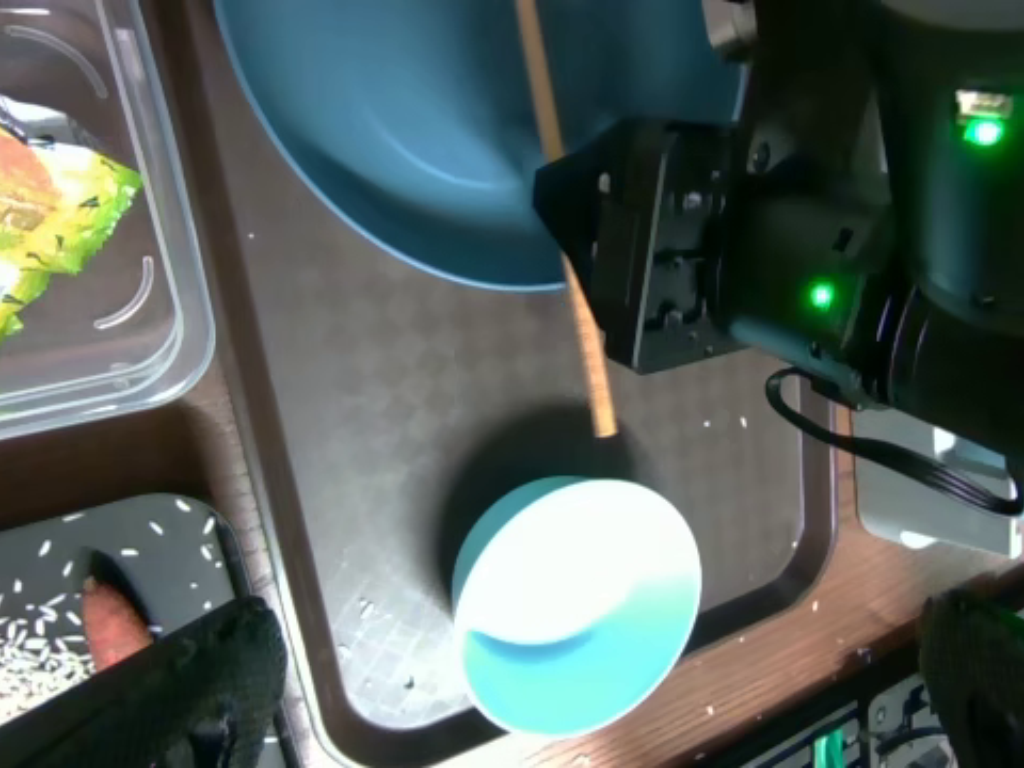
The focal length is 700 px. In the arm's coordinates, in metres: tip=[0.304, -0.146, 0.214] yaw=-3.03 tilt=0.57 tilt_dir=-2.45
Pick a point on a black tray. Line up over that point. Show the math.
Black tray: at (408, 374)
Where the gripper would land: (342, 392)
Error right in the image: about 0.027 m
Error up in the image: about 0.006 m
Image right, in the arm's axes = (cos(yaw), sin(yaw)) = (cos(-3.03), sin(-3.03)) = (-0.994, -0.111)
Image up, in the arm's axes = (-sin(yaw), cos(yaw)) = (0.111, -0.994)
Move = error right * image right + error up * image up = 0.027 * (-0.994, -0.111) + 0.006 * (0.111, -0.994) = (-0.026, -0.009) m
Goal = tip + move = (0.304, -0.146) + (-0.026, -0.009) = (0.278, -0.155) m
Distance to move = sqrt((-0.026)^2 + (-0.009)^2) = 0.028 m
Lined up before the move (within 0.02 m)? 0.028 >= 0.02, so no
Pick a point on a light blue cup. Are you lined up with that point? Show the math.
Light blue cup: at (560, 679)
Where the gripper would land: (342, 392)
Error right in the image: about 0.090 m
Error up in the image: about -0.144 m
Image right, in the arm's axes = (cos(yaw), sin(yaw)) = (cos(-3.03), sin(-3.03)) = (-0.994, -0.111)
Image up, in the arm's axes = (-sin(yaw), cos(yaw)) = (0.111, -0.994)
Move = error right * image right + error up * image up = 0.090 * (-0.994, -0.111) + (-0.144) * (0.111, -0.994) = (-0.105, 0.133) m
Goal = tip + move = (0.304, -0.146) + (-0.105, 0.133) = (0.199, -0.013) m
Distance to move = sqrt((-0.105)^2 + 0.133^2) = 0.169 m
Lined up (within 0.02 m)? 0.169 >= 0.02, so no
